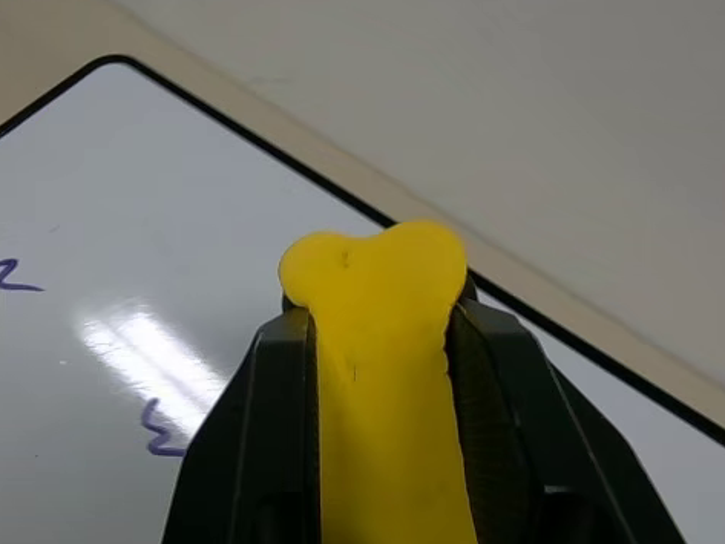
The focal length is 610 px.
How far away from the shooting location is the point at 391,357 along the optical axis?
98 millimetres

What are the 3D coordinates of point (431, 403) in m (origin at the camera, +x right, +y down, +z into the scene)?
(0.011, 0.020, 0.095)

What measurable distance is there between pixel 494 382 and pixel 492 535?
0.019 metres

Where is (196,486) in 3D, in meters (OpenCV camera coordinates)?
(-0.017, 0.023, 0.062)

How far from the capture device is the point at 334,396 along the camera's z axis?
9.6 cm

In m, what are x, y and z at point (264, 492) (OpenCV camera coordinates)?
(-0.010, 0.022, 0.061)

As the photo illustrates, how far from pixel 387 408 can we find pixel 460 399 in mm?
11

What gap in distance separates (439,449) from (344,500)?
0.054 feet

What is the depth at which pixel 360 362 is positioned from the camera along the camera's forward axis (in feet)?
0.321

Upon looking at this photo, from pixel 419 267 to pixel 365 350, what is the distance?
17 mm

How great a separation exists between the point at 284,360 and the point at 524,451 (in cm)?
3.1

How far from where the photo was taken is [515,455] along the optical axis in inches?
2.64

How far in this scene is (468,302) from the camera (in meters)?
0.101

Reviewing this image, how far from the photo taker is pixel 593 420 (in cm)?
7.1

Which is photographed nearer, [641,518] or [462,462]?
[641,518]

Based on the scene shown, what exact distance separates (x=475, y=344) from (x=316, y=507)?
3.3cm

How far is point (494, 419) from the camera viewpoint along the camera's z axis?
74 mm

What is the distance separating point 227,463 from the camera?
6.4 cm

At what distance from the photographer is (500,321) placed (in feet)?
0.296
